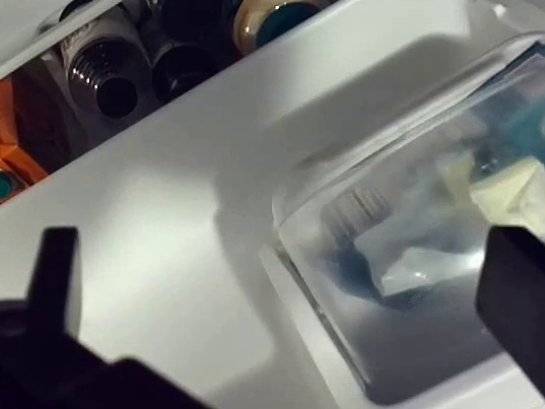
(1) The point at <402, 192> nearer to the lens than the point at <232, 214>?
A: No
B: Yes
Solution: B: Yes
(2) Find which of the orange carton at <8, 129> and the point at <315, 290> lies farther from the camera.
A: the orange carton at <8, 129>
B: the point at <315, 290>
Solution: A: the orange carton at <8, 129>
(3) Compare the point at <40, 351> with the point at <361, 266>: which one is closer to the camera?
A: the point at <40, 351>
B: the point at <361, 266>
Solution: A: the point at <40, 351>
(4) The point at <337, 210>: more than 0.2 m from the lens or not?
A: Yes
B: No
Solution: A: Yes
(5) Estimate depth: the point at <435, 78>.
A: 0.650 m
B: 0.392 m
Solution: A: 0.650 m
